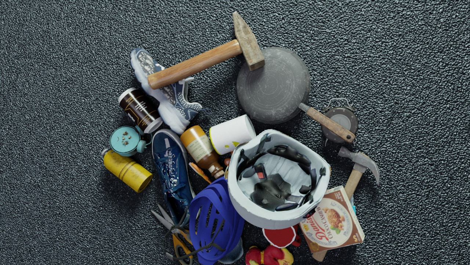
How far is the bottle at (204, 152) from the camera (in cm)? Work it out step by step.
Edge pixels: (187, 129), (219, 177)
Physical size ≈ 16.2 cm
Size in the image = √((219 - 187)² + (177 - 129)²) = 58 px
Focal length ≈ 340 px
Depth = focal length · physical size / size in the image = 340 · 16.2 / 58 = 95.0 cm
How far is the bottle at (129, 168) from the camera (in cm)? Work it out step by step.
Edge pixels: (102, 150), (147, 185)
Physical size ≈ 17.2 cm
Size in the image = √((147 - 102)² + (185 - 150)²) = 57 px
Depth = focal length · physical size / size in the image = 340 · 17.2 / 57 = 102.6 cm
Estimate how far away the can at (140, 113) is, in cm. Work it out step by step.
Edge pixels: (124, 91), (157, 128)
Physical size ≈ 14.5 cm
Size in the image = √((157 - 124)² + (128 - 91)²) = 50 px
Depth = focal length · physical size / size in the image = 340 · 14.5 / 50 = 98.6 cm
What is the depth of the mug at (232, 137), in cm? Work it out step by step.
Edge pixels: (211, 143), (253, 127)
Physical size ≈ 12.3 cm
Size in the image = √((253 - 211)² + (143 - 127)²) = 45 px
Depth = focal length · physical size / size in the image = 340 · 12.3 / 45 = 92.9 cm
